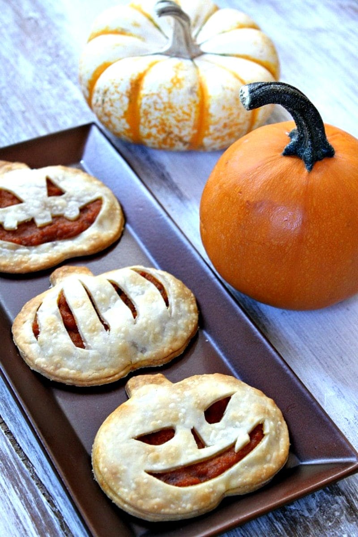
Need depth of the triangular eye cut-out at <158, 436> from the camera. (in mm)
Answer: ~473 millimetres
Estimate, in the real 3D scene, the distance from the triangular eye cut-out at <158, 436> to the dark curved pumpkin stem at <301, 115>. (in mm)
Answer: ~175 millimetres
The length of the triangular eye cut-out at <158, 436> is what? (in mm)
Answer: ~19 millimetres
